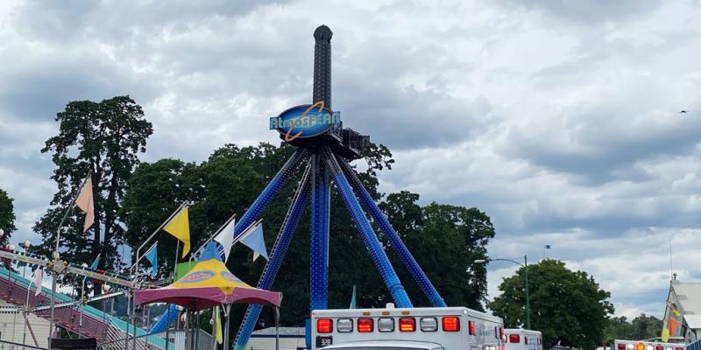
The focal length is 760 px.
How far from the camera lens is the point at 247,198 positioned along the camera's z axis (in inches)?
2405

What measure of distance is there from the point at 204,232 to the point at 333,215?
10.2 meters

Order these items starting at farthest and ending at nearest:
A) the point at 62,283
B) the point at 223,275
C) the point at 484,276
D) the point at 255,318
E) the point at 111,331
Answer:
1. the point at 484,276
2. the point at 62,283
3. the point at 255,318
4. the point at 111,331
5. the point at 223,275

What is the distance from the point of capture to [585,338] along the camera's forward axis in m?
67.0

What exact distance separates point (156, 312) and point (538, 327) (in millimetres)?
33117

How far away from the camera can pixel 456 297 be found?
64.8 m

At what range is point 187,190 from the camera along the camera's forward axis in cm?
6181

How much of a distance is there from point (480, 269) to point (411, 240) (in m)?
12.7

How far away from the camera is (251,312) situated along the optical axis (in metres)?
47.9

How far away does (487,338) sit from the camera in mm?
15922

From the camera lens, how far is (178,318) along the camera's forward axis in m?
34.9

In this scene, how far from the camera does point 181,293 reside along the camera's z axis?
20.8 m

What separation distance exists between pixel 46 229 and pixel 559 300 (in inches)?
1757

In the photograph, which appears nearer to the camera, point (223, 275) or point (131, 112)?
point (223, 275)

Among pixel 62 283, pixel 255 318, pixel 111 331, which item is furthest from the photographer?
pixel 62 283

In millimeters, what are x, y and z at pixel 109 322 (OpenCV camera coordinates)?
(-12543, 7699, 39406)

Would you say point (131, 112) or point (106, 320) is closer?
point (106, 320)

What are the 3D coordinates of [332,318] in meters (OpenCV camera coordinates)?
(-0.35, 2.77, 14.62)

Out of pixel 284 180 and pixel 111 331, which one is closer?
pixel 111 331

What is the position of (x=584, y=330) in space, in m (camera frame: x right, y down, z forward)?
(20.76, 13.83, 67.19)

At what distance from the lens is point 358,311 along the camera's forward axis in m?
14.3

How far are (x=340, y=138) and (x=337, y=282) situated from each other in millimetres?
11600

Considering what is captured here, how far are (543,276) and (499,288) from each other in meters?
4.32
